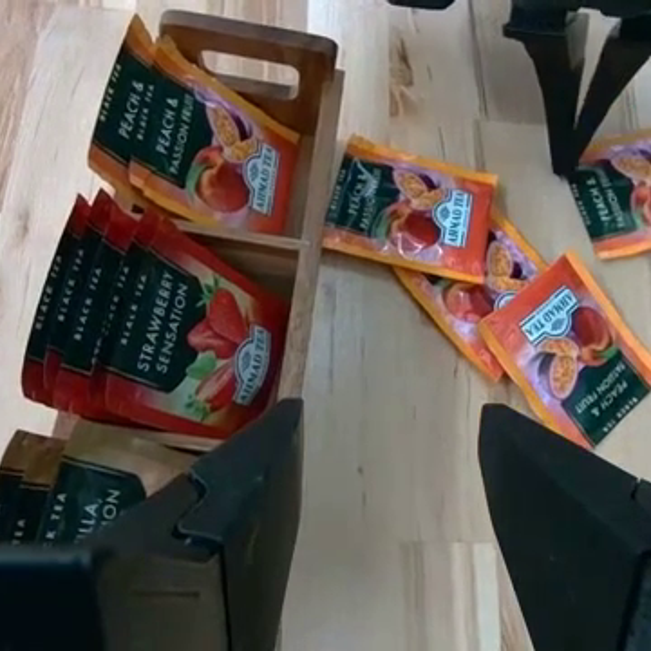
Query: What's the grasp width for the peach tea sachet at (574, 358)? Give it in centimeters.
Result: 7.4 cm.
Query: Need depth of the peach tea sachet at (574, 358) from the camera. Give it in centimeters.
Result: 26.6 cm.
